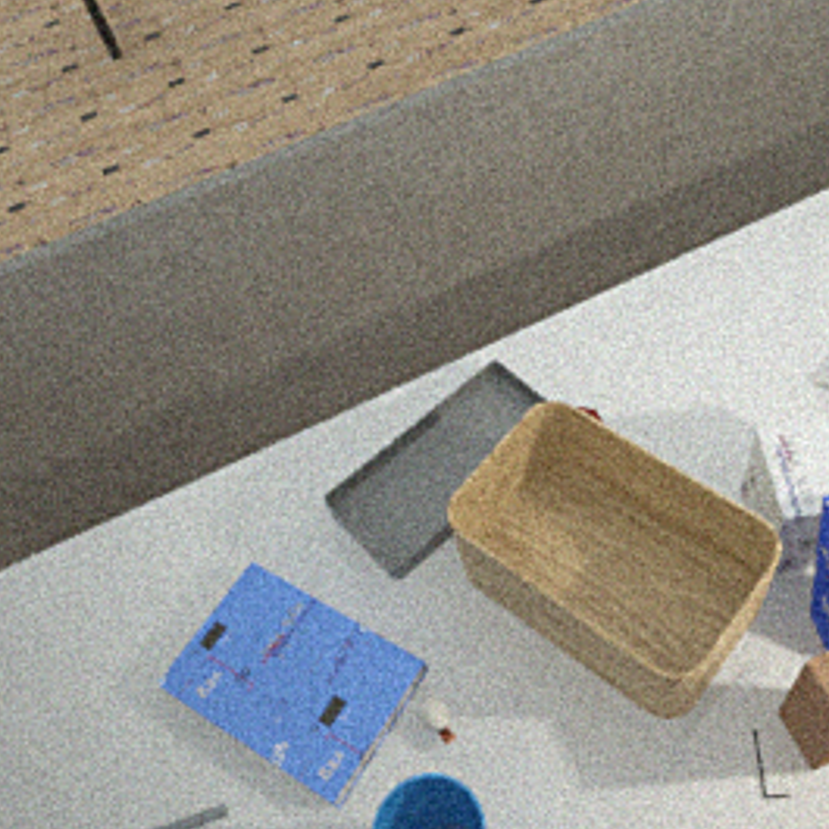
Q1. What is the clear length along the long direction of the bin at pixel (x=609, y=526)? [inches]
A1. 9.6 inches.

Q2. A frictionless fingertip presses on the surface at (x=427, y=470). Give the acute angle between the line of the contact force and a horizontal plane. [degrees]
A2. 90 degrees.

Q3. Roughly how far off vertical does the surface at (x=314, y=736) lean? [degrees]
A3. 90 degrees.

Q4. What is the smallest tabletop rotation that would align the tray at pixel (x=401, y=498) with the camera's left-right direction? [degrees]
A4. 40 degrees.

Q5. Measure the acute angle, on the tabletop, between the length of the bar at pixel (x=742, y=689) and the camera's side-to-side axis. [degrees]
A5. 42 degrees.

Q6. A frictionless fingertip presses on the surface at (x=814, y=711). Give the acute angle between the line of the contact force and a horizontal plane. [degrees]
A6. 0 degrees.

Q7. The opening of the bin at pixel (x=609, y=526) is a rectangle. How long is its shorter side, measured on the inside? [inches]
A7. 6.1 inches.

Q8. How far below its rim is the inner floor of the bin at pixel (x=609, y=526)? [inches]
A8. 4.3 inches.

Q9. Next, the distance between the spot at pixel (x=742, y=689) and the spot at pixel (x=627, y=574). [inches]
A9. 5.6 inches.

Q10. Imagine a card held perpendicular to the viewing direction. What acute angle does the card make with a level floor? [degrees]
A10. 35 degrees.

